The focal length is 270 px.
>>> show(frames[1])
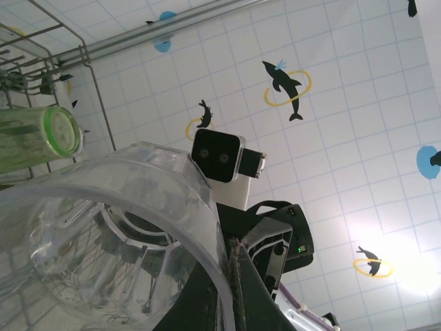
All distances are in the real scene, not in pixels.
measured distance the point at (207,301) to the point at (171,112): 28.9 inches
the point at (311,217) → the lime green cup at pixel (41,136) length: 27.0 inches
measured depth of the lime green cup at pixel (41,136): 11.4 inches
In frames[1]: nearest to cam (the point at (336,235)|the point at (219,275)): the point at (219,275)
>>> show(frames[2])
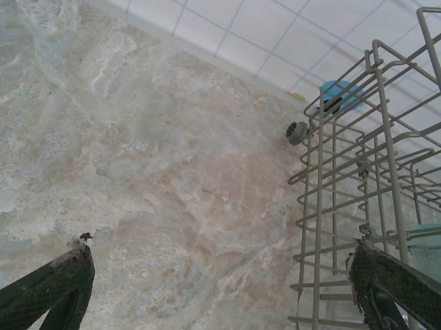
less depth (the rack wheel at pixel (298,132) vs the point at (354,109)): the rack wheel at pixel (298,132)
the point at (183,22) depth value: 16.3 inches
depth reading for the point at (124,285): 9.6 inches
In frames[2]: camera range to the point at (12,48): 11.6 inches
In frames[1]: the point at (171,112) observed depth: 29.9 inches
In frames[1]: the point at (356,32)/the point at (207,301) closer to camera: the point at (207,301)
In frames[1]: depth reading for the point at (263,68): 29.0 inches
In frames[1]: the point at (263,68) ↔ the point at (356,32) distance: 10.4 inches
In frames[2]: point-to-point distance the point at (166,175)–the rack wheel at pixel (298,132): 7.6 inches
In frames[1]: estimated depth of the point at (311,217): 30.3 inches
